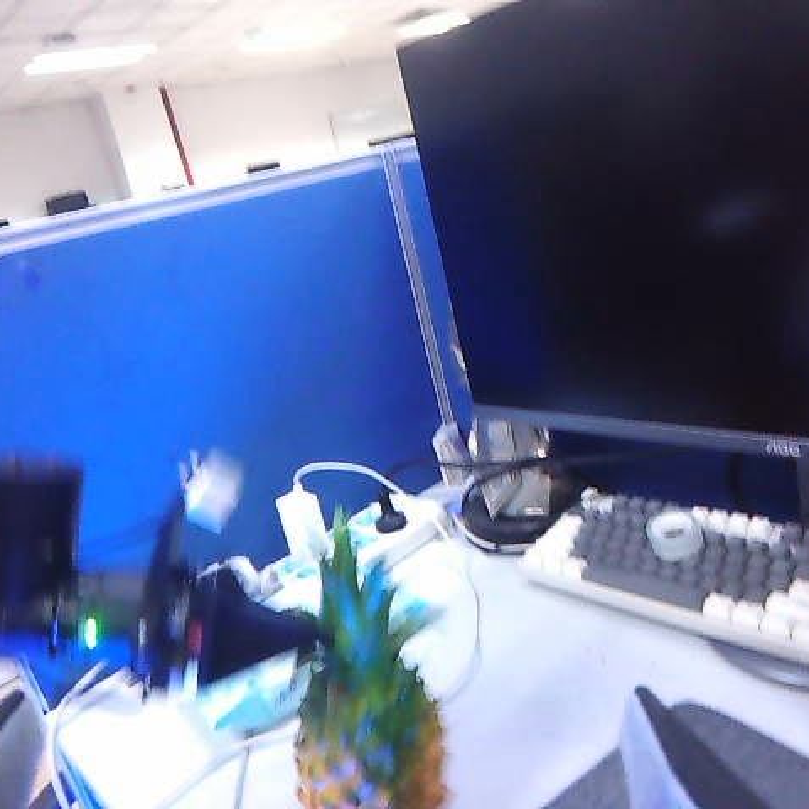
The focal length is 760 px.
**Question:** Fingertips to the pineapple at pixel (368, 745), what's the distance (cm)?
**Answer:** 41.6

